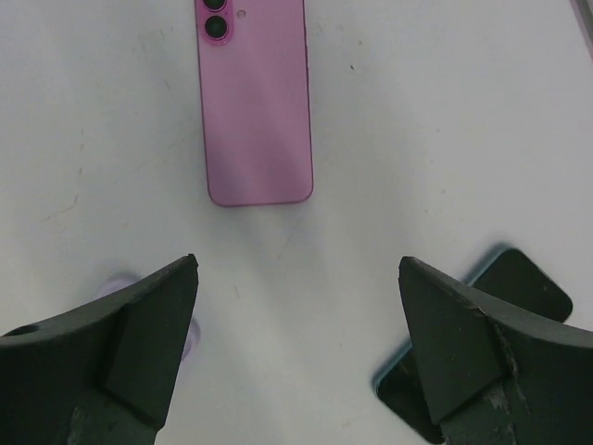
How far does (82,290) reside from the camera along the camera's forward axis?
0.251 meters

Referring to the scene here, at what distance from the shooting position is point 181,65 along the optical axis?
24.4cm

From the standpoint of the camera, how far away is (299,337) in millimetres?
260

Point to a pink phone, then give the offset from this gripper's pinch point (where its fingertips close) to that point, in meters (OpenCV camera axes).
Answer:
[255, 97], offset (-0.029, -0.103, 0.095)

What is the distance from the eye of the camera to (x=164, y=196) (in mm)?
249

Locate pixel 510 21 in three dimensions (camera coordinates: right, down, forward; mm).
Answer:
(147, -142, 251)

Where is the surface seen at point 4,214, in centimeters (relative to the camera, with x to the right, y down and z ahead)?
(-20.4, -0.7, 24.6)

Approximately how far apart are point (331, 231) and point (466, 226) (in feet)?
0.320

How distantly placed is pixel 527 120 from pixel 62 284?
0.348m

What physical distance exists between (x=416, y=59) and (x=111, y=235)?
0.244 metres

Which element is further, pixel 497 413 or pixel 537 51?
pixel 537 51

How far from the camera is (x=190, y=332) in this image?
0.829ft

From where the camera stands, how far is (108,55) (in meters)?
0.242

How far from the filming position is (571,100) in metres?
0.256

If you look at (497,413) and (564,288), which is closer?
(497,413)

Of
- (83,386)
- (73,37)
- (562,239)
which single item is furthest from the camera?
(562,239)

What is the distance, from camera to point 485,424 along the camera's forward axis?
8.2cm

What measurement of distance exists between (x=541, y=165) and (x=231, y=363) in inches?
10.41
